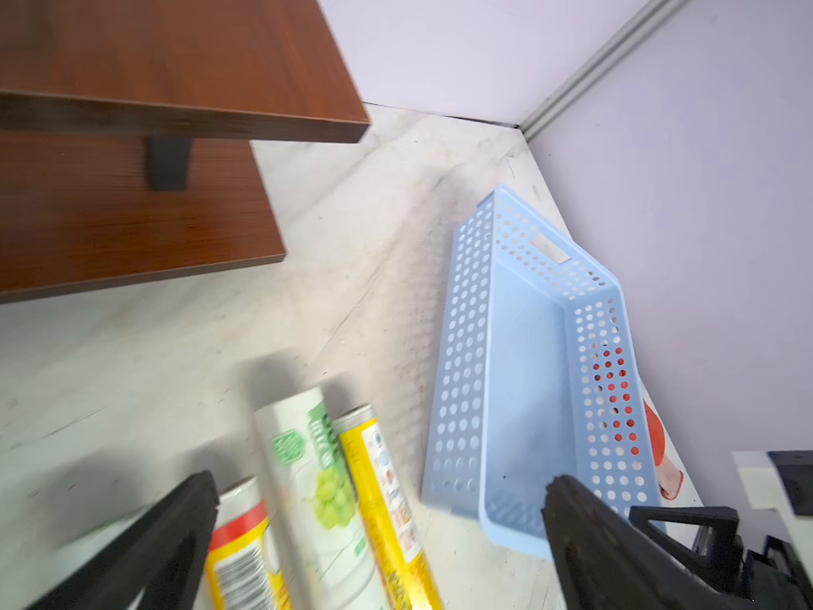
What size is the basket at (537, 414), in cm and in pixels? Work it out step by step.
Real span ≈ 33.3 cm
Opposite edges: (533, 554), (572, 241)
Apparent span = sqrt((572 - 533)^2 + (554 - 241)^2) = 315 px
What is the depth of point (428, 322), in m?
0.367
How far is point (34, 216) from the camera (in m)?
0.208
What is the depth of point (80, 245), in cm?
21.6
